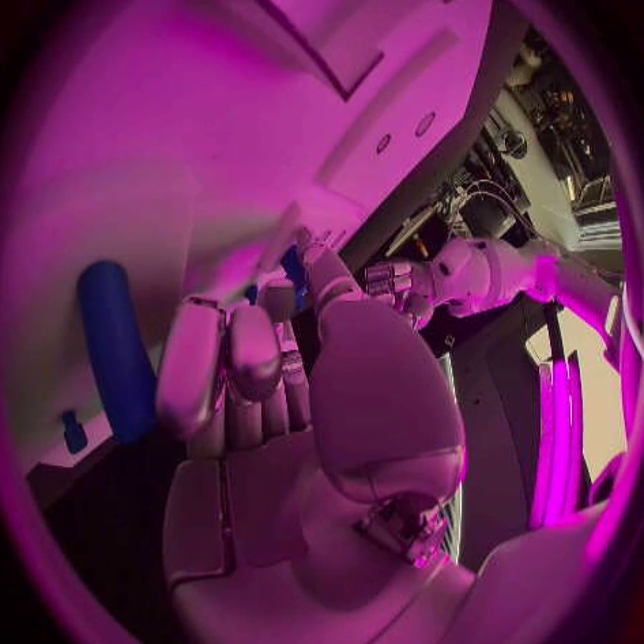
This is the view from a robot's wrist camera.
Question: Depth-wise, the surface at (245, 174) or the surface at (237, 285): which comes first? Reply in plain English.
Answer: The surface at (245, 174) is in front.

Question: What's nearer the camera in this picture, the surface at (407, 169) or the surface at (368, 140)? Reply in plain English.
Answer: The closer one is the surface at (368, 140).

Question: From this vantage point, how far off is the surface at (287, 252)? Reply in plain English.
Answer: 12.8cm from the camera.

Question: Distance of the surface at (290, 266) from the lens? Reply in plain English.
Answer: Close to 12.9cm.

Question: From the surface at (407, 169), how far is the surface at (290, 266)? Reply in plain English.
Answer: They're about 16.3cm apart.

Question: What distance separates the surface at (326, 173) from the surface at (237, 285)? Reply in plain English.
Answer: Best guess: 8.9cm.

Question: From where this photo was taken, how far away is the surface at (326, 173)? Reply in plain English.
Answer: I'd say 9.6cm.

